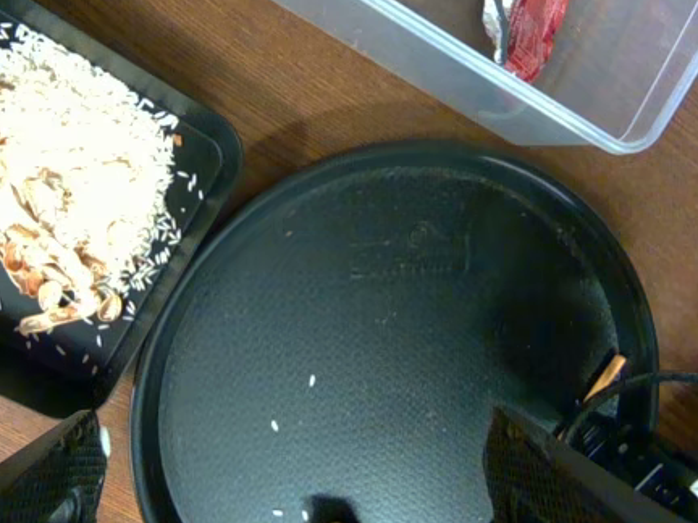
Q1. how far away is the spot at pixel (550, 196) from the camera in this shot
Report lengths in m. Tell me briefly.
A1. In this image, the depth of the spot at pixel (550, 196) is roughly 0.361 m.

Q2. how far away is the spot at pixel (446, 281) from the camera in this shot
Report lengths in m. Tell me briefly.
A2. In this image, the depth of the spot at pixel (446, 281) is roughly 0.360 m.

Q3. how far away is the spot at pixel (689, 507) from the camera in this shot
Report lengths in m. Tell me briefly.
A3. In this image, the depth of the spot at pixel (689, 507) is roughly 0.295 m.

